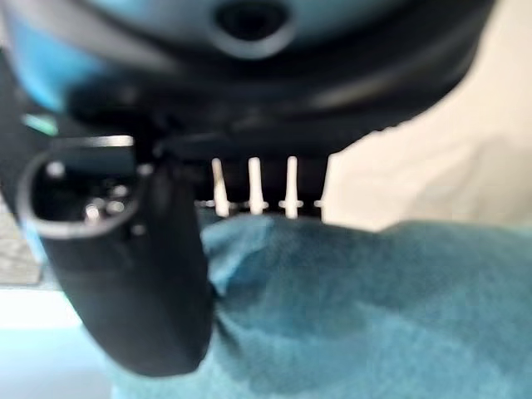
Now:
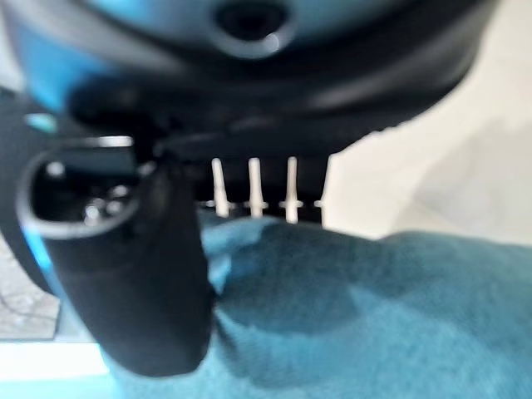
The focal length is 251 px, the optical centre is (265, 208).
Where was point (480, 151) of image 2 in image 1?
hidden
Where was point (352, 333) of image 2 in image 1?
hidden
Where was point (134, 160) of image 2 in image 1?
on the gripper
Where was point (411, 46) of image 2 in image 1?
on the gripper
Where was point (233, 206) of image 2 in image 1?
moved
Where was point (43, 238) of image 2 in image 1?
on the gripper
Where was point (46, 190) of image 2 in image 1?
on the gripper
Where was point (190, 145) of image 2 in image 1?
on the gripper
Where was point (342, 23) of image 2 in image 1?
on the gripper
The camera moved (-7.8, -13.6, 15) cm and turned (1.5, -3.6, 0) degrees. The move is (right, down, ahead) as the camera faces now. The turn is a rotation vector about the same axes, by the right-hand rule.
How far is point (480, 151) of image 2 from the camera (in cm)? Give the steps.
Match in image 1: hidden, so can't triangulate
Depth by eye ≈ 27.4 cm
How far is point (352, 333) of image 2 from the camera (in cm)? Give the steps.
Match in image 1: hidden, so can't triangulate
Depth by eye ≈ 9.5 cm
